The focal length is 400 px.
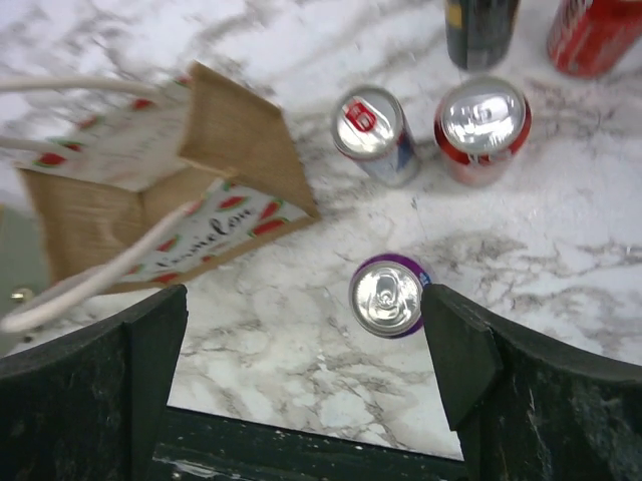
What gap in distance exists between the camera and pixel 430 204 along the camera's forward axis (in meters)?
0.390

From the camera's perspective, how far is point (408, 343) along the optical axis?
39.5cm

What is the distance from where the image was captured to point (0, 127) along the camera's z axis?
597mm

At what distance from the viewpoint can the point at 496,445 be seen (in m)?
0.089

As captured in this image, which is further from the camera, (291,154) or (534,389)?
(291,154)

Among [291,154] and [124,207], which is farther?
[124,207]

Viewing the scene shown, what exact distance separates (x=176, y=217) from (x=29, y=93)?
1.517 feet

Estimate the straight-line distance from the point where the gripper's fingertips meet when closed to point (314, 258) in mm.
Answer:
280

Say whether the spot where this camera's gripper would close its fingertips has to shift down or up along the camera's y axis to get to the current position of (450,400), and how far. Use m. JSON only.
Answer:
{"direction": "down", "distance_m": 0.030}

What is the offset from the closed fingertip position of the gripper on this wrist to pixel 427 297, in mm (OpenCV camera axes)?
(45, 2, -5)

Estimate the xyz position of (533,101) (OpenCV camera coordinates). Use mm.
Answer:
(194, -130, 361)

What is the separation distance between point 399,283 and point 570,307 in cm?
18.0

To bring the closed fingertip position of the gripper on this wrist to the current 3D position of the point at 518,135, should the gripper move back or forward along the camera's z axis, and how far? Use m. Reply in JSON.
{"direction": "forward", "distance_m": 0.113}

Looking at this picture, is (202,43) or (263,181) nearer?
(263,181)

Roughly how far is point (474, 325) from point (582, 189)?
0.320m

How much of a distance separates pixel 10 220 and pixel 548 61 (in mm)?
607

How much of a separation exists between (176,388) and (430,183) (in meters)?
0.386

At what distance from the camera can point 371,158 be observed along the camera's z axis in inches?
10.92

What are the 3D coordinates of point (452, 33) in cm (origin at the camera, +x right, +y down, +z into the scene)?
(10.8, -17.4, 32.6)

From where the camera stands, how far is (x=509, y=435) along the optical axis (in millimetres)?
83

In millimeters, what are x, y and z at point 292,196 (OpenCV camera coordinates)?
(-29, -43, 377)

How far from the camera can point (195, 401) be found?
476 mm

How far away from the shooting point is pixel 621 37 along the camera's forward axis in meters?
0.276

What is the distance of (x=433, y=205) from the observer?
1.276ft

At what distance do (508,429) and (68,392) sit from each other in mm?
91

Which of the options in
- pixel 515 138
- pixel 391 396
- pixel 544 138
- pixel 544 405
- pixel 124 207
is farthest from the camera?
pixel 124 207

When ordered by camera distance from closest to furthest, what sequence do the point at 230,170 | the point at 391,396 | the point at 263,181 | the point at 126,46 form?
the point at 230,170 < the point at 263,181 < the point at 391,396 < the point at 126,46
